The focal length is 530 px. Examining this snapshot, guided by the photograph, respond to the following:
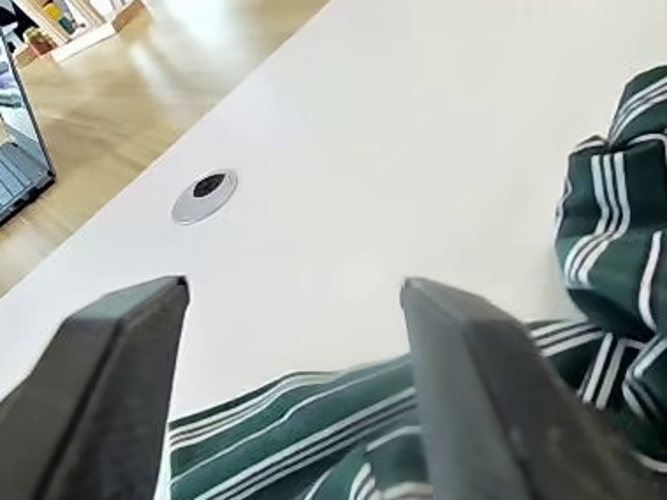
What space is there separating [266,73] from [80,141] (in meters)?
0.31

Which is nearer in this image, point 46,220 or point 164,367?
point 164,367

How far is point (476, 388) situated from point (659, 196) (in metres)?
0.17

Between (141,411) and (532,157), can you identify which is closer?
(141,411)

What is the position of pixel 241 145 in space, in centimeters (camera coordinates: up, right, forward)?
(8.2, -7.2, 41.1)

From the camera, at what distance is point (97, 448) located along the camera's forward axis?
2.42 inches

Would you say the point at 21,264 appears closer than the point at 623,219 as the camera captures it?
No

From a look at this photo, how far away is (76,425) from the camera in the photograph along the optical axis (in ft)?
0.19

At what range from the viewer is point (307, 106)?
0.41 meters

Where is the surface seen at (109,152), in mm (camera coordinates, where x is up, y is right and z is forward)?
(109, -249, 568)

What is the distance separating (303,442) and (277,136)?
9.83 inches

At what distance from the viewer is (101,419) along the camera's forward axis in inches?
2.46

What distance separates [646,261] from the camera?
6.83 inches

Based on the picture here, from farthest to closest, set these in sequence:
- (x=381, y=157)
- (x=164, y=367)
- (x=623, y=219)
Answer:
(x=381, y=157) → (x=623, y=219) → (x=164, y=367)

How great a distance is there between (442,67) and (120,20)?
892 mm

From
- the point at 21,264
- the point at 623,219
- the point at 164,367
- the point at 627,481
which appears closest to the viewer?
the point at 627,481

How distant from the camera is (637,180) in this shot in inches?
8.19

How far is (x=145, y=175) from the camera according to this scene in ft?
1.49

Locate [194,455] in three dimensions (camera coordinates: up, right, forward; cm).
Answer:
(-8.7, -5.9, 22.2)

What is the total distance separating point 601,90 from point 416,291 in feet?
0.75

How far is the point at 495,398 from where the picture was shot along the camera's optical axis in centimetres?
6.6

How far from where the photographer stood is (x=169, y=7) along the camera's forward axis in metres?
0.94

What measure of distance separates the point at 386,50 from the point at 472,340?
0.38 m
